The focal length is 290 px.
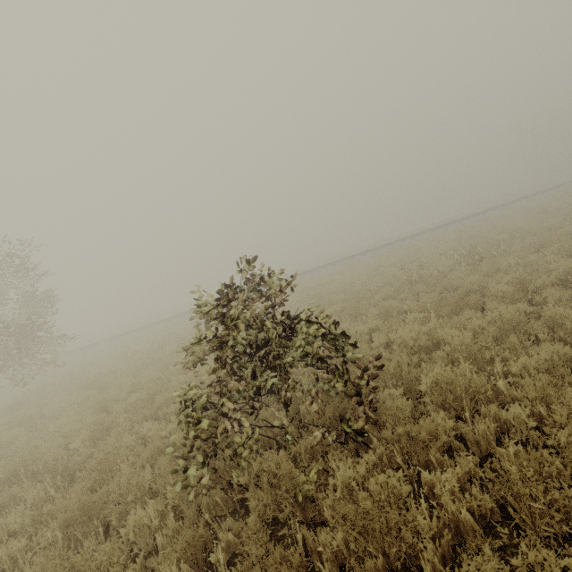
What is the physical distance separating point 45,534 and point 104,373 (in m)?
10.6

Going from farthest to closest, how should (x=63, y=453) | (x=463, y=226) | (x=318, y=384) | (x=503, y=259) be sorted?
(x=463, y=226), (x=503, y=259), (x=63, y=453), (x=318, y=384)

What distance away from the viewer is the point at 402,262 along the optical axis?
1702 centimetres

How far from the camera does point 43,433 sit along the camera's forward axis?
8.77 meters

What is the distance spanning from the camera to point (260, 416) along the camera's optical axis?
17.2 ft

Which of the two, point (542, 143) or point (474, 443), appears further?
point (542, 143)

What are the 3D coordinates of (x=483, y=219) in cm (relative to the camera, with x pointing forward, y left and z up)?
(2475, -1713, 576)

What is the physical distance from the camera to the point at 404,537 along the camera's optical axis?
8.81ft

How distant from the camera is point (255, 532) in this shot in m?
3.19

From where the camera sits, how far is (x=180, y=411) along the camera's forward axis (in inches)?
146

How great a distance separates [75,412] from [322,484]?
1028 centimetres

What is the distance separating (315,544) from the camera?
284 cm

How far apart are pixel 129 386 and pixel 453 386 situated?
9.75 metres

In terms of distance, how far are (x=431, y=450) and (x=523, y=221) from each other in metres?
19.5

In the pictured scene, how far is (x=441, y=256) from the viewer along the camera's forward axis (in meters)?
14.6

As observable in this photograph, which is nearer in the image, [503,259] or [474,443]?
[474,443]

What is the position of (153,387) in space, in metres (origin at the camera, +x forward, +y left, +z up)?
(9.10, 4.22, -3.23)

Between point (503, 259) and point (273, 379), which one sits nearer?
point (273, 379)

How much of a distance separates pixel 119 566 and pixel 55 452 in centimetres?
522

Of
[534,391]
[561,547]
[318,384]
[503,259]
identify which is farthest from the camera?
[503,259]

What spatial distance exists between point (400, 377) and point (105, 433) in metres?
7.27

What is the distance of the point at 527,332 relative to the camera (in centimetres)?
576
